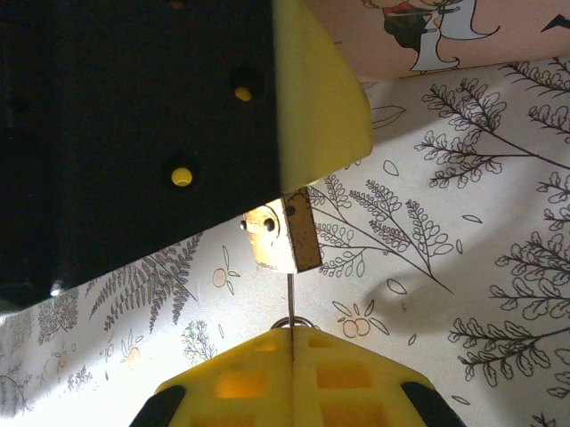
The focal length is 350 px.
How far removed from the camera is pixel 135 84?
0.166 feet

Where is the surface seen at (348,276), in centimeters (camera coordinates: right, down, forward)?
(1.9, 2.0, 10.9)

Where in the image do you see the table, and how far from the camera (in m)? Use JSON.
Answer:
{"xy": [463, 267], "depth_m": 0.089}

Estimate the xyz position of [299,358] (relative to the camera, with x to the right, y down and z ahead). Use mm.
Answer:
(3, 31, 73)

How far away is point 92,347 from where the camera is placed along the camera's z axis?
7.71 inches

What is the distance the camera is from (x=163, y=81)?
5.2cm

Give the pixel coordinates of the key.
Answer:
[291, 298]

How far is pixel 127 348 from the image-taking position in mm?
173

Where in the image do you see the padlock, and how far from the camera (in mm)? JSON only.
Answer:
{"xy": [278, 236], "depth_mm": 83}

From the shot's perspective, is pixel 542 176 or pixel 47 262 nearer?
pixel 47 262

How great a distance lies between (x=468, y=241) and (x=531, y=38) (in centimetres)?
5.4

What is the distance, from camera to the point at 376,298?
10.1 centimetres

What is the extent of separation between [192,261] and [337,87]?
0.384ft

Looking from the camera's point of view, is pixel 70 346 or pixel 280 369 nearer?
pixel 280 369

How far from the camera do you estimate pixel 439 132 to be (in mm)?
103

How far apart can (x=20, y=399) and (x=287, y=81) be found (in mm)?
295

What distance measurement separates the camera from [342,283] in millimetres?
110

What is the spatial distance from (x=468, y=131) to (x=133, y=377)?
174mm

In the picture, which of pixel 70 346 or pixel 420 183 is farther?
pixel 70 346

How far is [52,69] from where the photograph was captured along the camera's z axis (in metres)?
0.049
